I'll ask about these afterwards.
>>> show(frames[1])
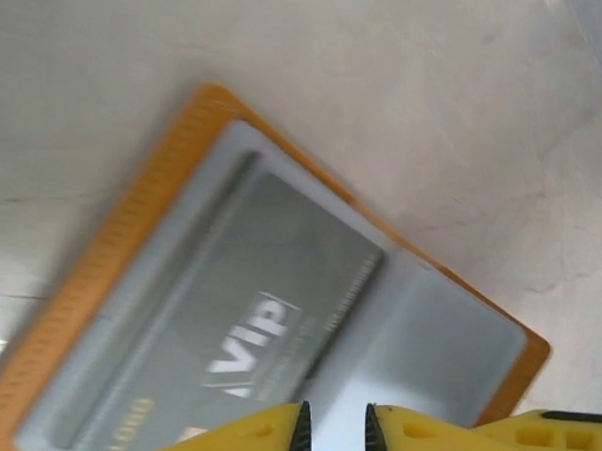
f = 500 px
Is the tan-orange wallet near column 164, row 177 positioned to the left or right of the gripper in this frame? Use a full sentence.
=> For alignment with the tan-orange wallet near column 164, row 177, the direction of travel is left.
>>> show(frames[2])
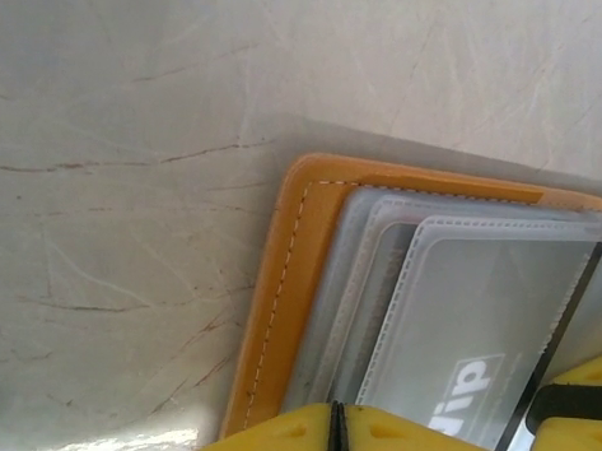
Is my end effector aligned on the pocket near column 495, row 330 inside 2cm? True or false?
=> False
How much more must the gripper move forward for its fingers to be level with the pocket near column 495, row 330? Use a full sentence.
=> In the pointing direction, the distance still to close between the jaws and the pocket near column 495, row 330 is 2.1cm.
